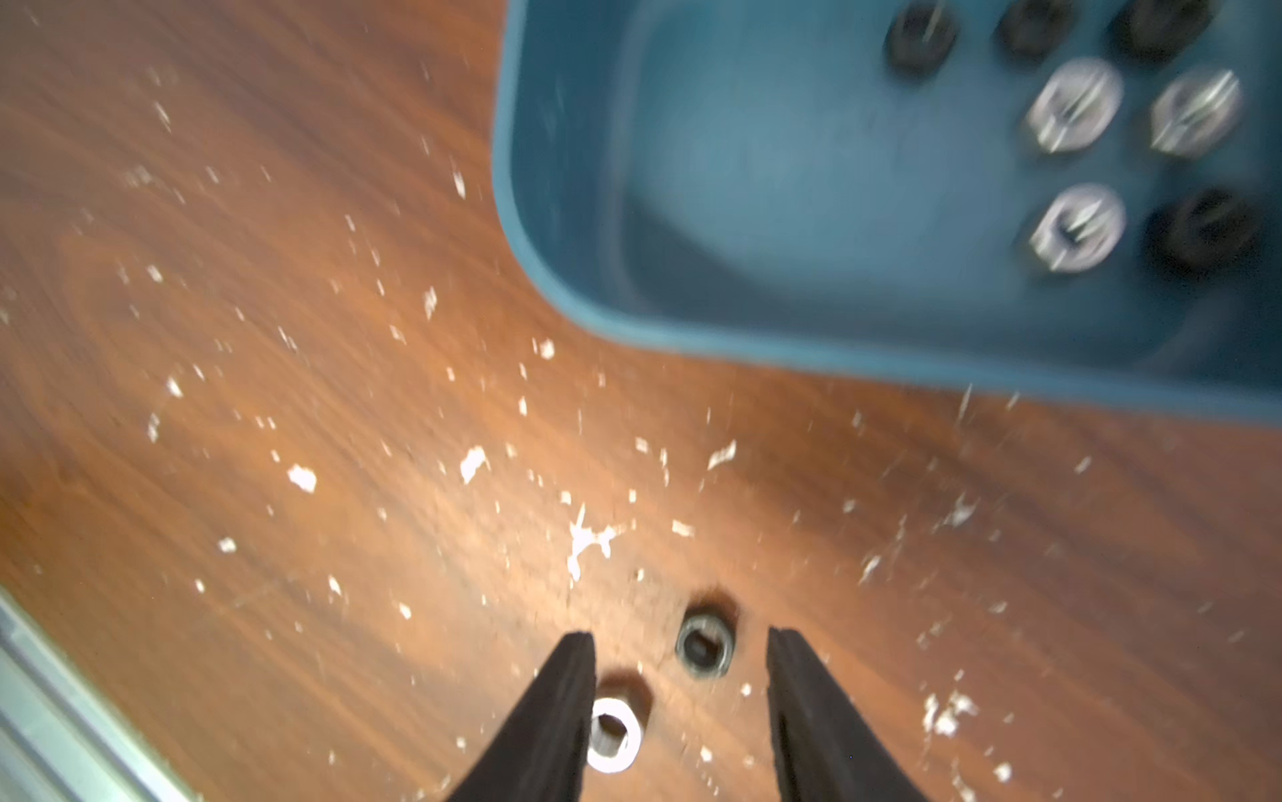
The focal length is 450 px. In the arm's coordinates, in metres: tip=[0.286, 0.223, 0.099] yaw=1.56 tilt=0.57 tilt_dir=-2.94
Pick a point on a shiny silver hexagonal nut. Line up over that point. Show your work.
Shiny silver hexagonal nut: pixel (1079, 101)
Where the gripper would land: (704, 565)
Offset right in the picture ≈ 0.132 m
Offset up in the picture ≈ 0.157 m
Picture right, in the arm's axes = (cos(yaw), sin(yaw)) = (cos(1.56), sin(1.56)) = (0.011, 1.000)
Picture up, in the arm's axes = (-sin(yaw), cos(yaw)) = (-1.000, 0.011)
Move = offset right × picture right + offset up × picture up = 0.132 × (0.011, 1.000) + 0.157 × (-1.000, 0.011) = (-0.156, 0.134) m
New position = tip + move = (0.286, 0.223) + (-0.156, 0.134) = (0.130, 0.357) m
Length of the move = √((-0.156)² + 0.134²) = 0.206 m
Already lined up (within 0.02 m)? 0.206 ≥ 0.02, so no
